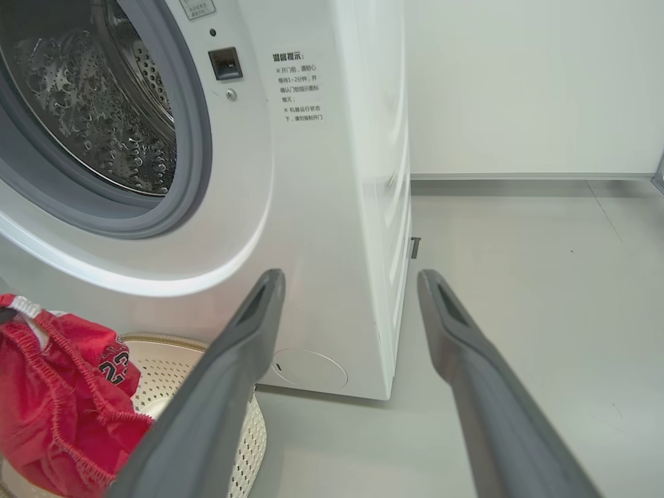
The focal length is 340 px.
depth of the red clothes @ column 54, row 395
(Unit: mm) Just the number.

246

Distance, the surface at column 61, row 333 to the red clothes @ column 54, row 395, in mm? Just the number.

52

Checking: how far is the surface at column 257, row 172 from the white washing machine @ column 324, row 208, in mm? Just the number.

67

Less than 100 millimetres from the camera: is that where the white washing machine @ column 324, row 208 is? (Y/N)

N

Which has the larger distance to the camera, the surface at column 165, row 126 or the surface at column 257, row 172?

surface at column 165, row 126

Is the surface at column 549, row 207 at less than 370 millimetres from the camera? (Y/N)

N

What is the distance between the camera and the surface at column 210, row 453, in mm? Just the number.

56

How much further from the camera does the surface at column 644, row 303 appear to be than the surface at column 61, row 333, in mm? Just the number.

273

